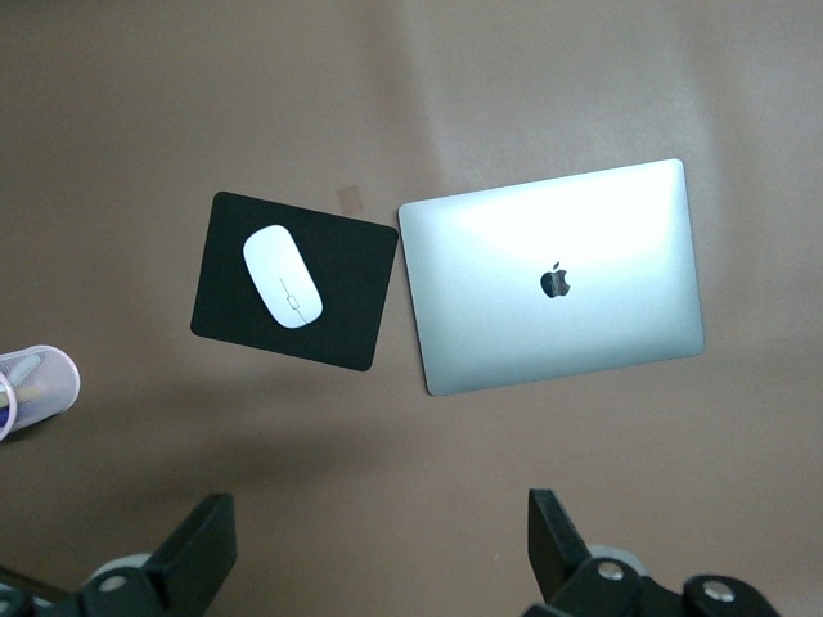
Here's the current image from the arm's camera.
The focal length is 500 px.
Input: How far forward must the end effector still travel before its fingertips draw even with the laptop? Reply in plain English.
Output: The fingertips would draw even with the laptop after a forward move of 37.4 centimeters.
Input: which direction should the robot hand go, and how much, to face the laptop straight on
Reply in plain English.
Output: To point right at the laptop, I need to shift 15.0 centimeters to the right and 6.6 centimeters up.
